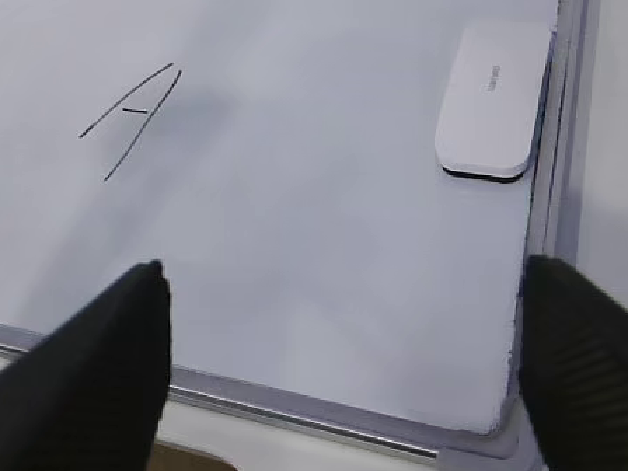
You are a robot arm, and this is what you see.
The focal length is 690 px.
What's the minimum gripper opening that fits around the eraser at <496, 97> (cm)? around 6.3 cm
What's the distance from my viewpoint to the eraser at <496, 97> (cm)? around 45.0 cm
